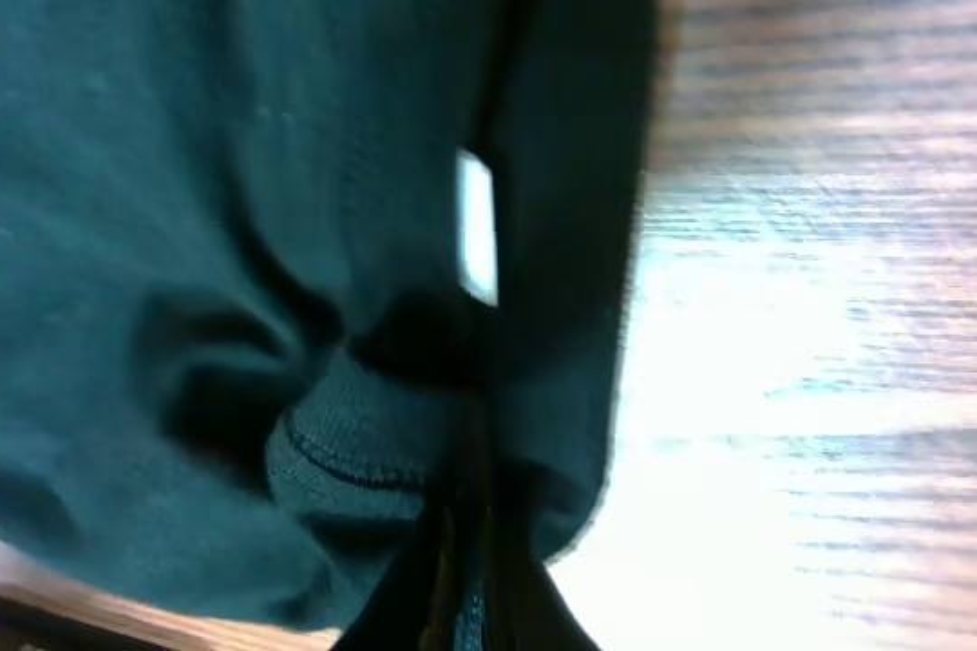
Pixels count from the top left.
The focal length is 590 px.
Q1. Where along the depth axis is the black T-shirt at (129, 235), counting from the camera?
A1. The camera is separated from the black T-shirt at (129, 235) by 0.154 meters.

Q2. Where along the depth axis is the white label at (474, 228), counting from the camera?
A2. The camera is separated from the white label at (474, 228) by 0.123 meters.

Q3. need to line the fingers up with the black T-shirt at (129, 235), which way, left or right?
A3. In the photo, the black T-shirt at (129, 235) is found to the left of the gripper.

Q4. Is the white label at (474, 228) higher or lower than the gripper's aim point in the wrist camera, and by what distance?
A4. The gripper's vertical error to the white label at (474, 228), expressed in its own frame, is 0.038 meters up.

Q5. As the gripper's camera sees it, which way, up or down, to aim at the black T-shirt at (129, 235)?
A5. In the camera picture, the vertical way to aim at the black T-shirt at (129, 235) is up.

